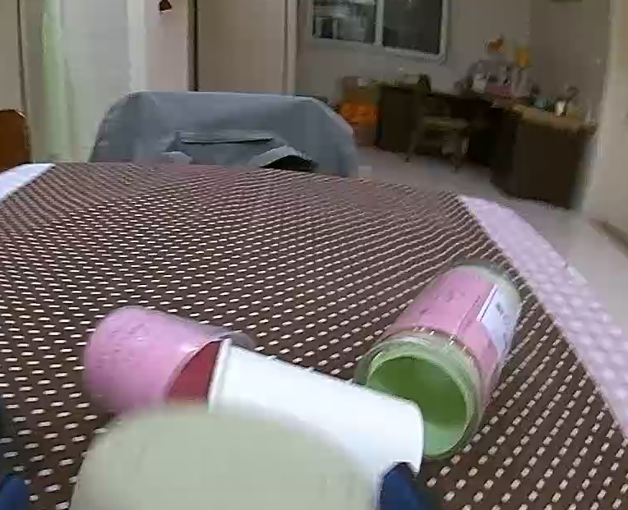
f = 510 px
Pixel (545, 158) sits 361.2 centimetres from the camera.
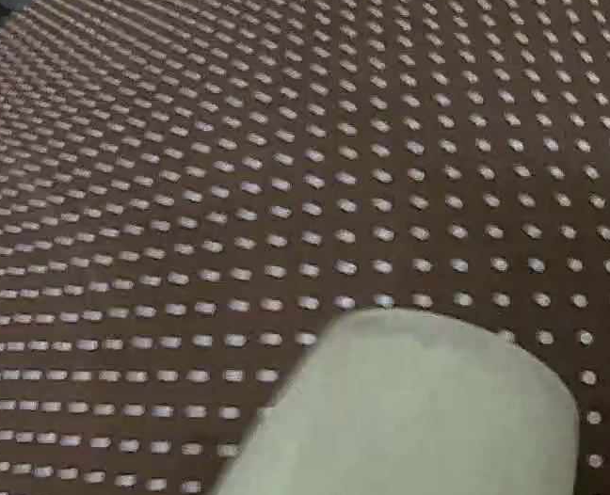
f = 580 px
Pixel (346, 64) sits 23.3 centimetres from the camera.
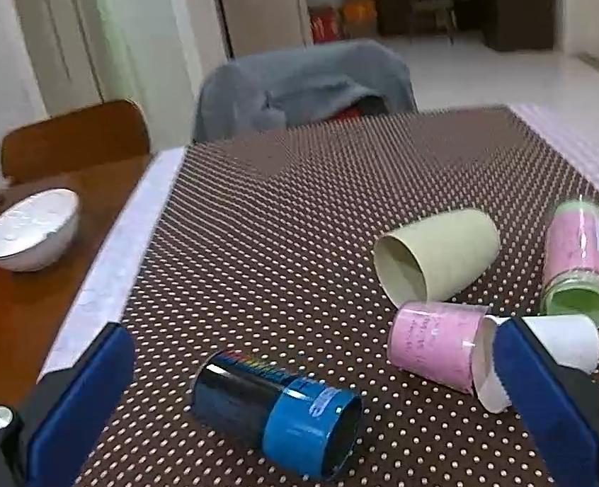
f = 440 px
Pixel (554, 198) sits 48.3 centimetres from the camera.
